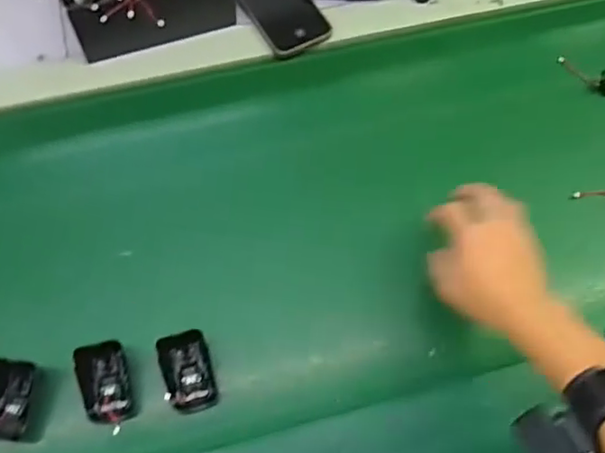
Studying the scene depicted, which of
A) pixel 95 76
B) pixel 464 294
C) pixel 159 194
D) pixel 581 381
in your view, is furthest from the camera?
pixel 159 194

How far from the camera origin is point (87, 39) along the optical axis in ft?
2.03

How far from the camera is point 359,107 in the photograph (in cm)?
89.8

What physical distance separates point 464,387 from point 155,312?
1.480 feet

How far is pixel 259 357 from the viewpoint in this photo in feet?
2.92

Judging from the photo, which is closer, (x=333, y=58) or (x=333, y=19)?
(x=333, y=19)

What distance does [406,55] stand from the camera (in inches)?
34.29

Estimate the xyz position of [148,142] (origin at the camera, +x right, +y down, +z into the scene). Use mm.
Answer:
(-208, -113, 806)

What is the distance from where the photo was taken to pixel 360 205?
0.92 meters

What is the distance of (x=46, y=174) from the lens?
0.76 m

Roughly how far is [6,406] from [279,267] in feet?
1.48

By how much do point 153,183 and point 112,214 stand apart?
7.0cm

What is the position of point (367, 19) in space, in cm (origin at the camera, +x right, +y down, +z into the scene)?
(7.7, -24.7, 71.5)

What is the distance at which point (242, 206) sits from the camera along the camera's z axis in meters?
0.89

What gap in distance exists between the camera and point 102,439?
0.53 meters

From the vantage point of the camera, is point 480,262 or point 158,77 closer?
point 480,262

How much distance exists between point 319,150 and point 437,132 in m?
0.18

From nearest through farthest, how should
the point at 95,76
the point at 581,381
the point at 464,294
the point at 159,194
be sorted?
the point at 581,381
the point at 464,294
the point at 95,76
the point at 159,194

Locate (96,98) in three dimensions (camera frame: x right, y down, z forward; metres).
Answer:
(-0.253, -0.158, 0.733)

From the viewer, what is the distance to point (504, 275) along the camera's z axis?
0.48 meters

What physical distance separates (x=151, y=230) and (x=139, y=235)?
0.02m

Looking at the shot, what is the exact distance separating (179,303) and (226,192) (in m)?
0.17
